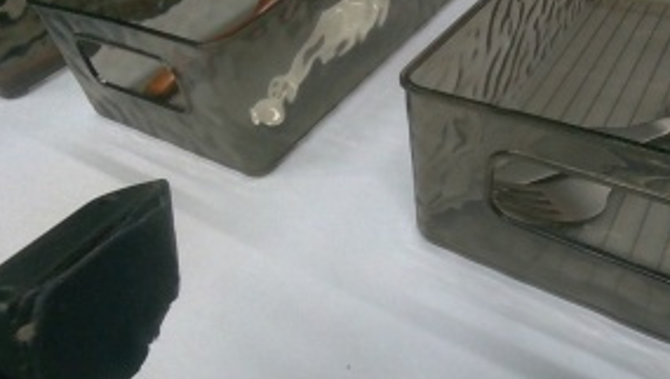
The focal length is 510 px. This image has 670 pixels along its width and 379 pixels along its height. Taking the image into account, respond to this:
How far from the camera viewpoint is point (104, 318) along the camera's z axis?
0.238 ft

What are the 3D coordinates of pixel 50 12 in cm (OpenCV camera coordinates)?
(-14.9, -9.3, 27.7)

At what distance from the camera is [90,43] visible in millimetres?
281

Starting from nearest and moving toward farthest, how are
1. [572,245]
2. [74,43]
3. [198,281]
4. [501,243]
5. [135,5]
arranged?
[572,245] < [501,243] < [198,281] < [74,43] < [135,5]

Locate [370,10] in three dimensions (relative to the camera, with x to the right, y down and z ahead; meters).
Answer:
(0.021, -0.103, 0.289)

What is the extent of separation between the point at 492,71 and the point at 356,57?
0.296 ft

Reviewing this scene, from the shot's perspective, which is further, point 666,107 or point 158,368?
point 666,107

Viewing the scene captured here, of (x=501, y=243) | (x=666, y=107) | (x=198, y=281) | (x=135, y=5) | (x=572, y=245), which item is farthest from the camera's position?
(x=135, y=5)

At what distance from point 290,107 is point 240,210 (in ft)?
0.19

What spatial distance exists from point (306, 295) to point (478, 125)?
0.10 m

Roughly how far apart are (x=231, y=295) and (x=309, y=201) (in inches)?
2.27

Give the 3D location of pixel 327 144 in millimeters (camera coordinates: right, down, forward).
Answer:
(-3, -24, 274)

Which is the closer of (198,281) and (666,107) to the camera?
(198,281)

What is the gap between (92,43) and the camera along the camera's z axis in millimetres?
280

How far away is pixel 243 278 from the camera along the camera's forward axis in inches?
8.62

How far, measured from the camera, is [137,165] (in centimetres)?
28.8

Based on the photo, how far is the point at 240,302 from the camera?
8.29 inches

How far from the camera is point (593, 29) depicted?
1.009 feet

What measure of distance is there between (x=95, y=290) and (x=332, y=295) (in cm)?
14.1

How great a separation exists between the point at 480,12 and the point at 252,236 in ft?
0.45

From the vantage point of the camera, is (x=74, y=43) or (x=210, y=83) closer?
(x=210, y=83)

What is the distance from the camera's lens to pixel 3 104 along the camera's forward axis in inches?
14.40

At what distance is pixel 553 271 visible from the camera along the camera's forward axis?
176 mm
